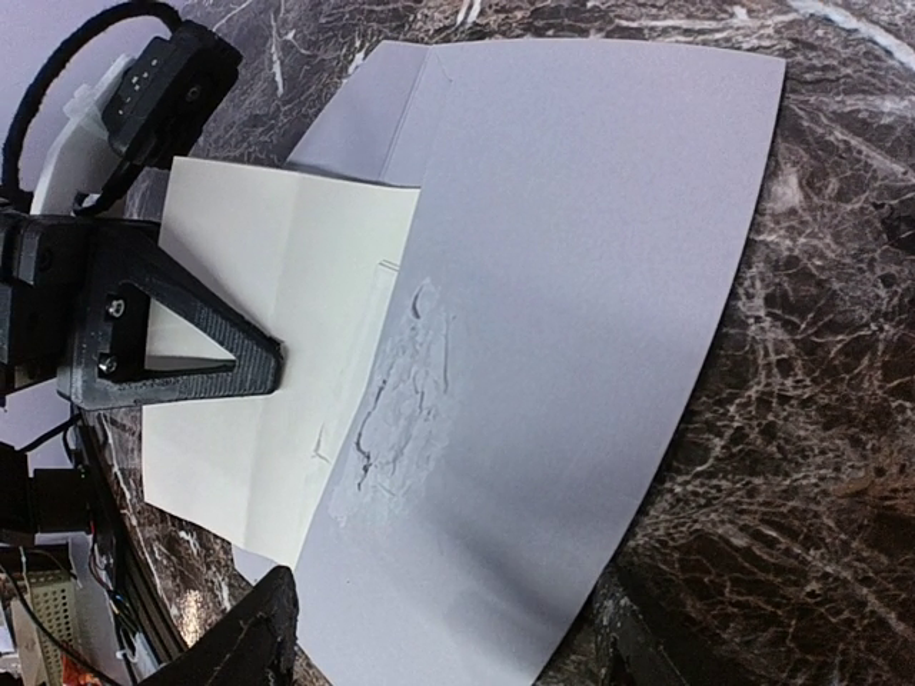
Query: how far till the fingertips are even with the envelope at pixel column 586, row 172
Result: 5.1 cm.
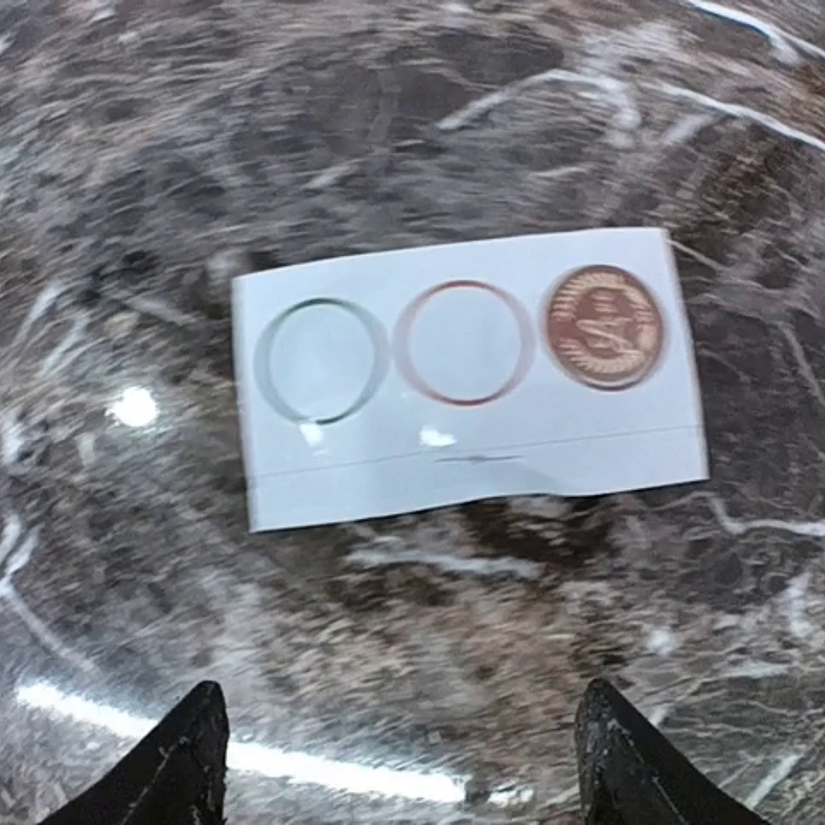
Query: how far till the fingertips are even with the round copper seal sticker
Result: 7.5 cm.
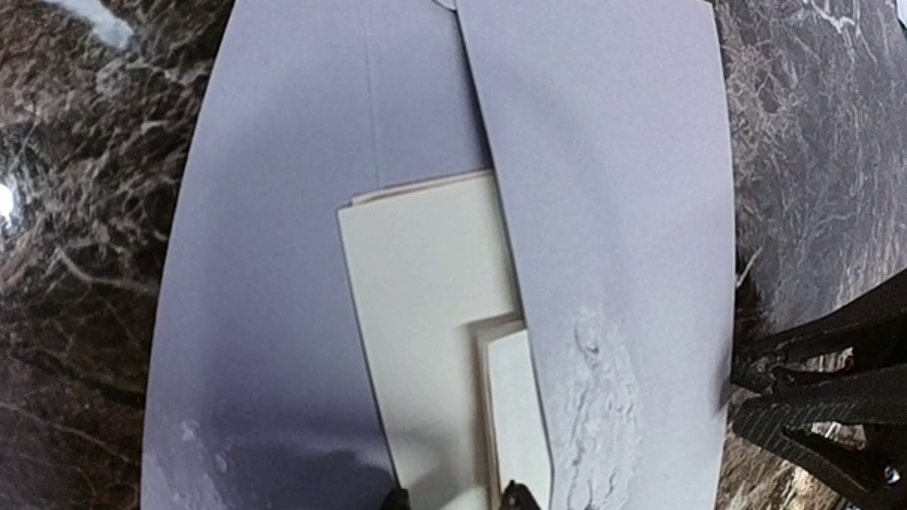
Query: how far till the fingertips are even with the envelope at pixel column 386, row 62
Result: 2.6 cm.
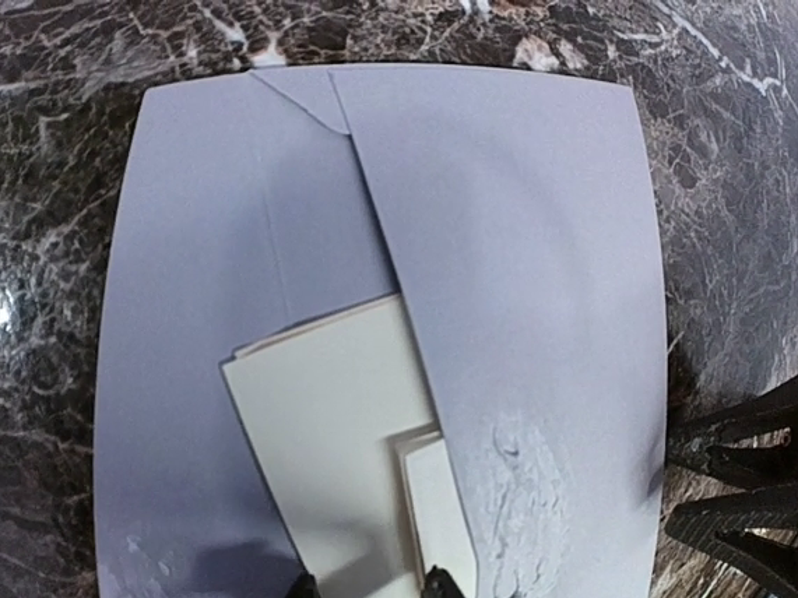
Query: how far till the fingertips are even with the envelope
Result: 2.2 cm.
